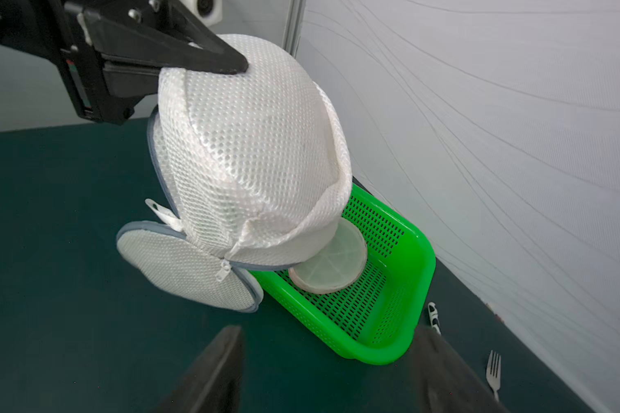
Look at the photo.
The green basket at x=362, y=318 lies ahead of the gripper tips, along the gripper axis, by 0.266 meters.
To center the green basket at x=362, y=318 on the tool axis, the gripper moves 0.062 meters right and 0.311 meters down.
